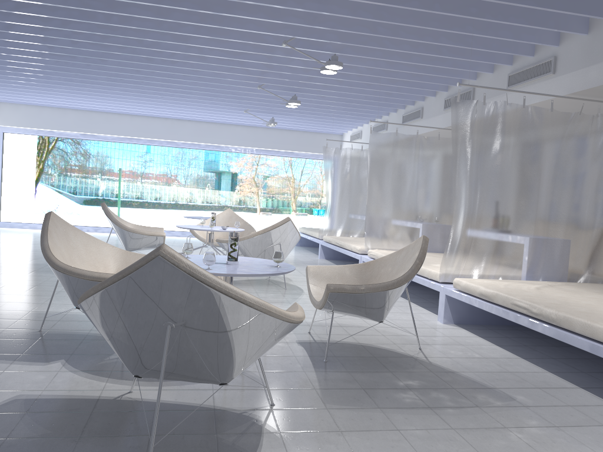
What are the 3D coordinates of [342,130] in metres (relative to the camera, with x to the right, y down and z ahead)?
(0.87, -2.04, 11.12)

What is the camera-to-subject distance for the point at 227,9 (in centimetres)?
439

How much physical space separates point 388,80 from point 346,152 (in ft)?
7.36

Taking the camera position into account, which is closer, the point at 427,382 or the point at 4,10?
the point at 427,382

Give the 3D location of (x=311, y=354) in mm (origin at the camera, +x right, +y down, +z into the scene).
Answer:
(59, 782, 3190)

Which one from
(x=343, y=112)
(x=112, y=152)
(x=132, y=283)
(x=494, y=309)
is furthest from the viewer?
(x=112, y=152)

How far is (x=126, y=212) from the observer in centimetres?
1241

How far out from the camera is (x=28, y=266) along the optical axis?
5.77 meters

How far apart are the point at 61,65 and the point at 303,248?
216 inches

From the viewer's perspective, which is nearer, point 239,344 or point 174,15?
point 239,344

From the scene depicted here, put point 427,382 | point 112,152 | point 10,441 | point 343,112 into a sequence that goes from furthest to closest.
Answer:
point 112,152, point 343,112, point 427,382, point 10,441

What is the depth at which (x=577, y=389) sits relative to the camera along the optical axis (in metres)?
2.87

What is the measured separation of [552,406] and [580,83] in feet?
9.64

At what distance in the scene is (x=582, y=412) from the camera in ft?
8.30

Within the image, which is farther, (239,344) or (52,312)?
(52,312)

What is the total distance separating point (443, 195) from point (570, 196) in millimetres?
2232

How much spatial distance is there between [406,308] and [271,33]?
2.84 metres

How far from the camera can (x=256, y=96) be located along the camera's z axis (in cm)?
795

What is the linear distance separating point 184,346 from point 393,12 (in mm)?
3504

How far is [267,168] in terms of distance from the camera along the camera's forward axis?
42.7ft

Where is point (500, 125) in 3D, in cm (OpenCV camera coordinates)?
(165, -83, 432)

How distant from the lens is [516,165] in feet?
14.5

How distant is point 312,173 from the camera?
43.5 feet
